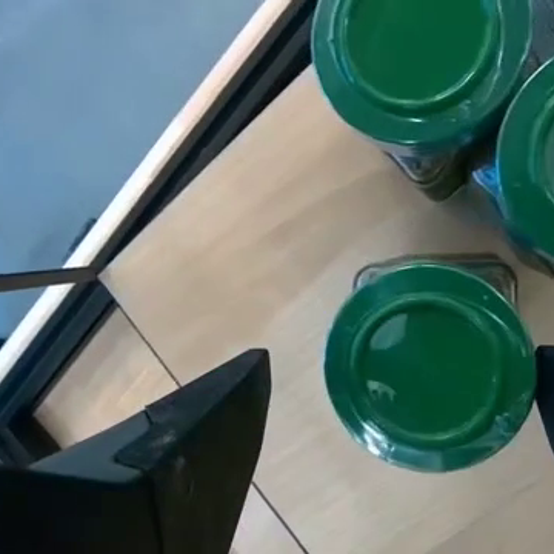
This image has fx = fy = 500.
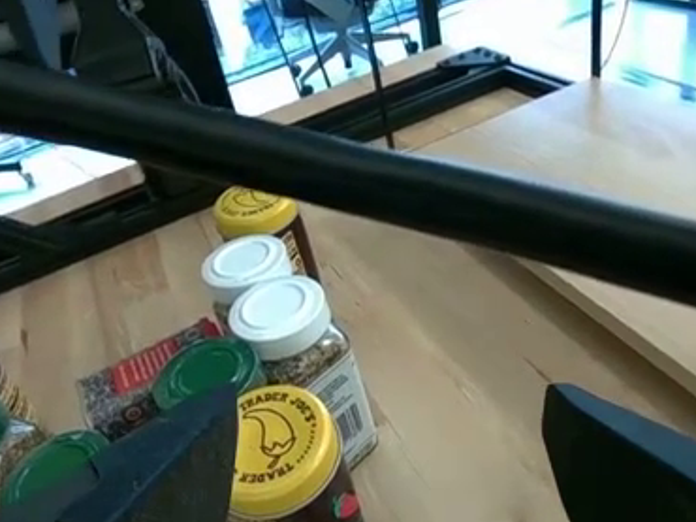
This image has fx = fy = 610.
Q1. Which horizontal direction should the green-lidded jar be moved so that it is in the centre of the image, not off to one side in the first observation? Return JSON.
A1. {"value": "left"}

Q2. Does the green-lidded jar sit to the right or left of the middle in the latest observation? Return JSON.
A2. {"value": "left"}

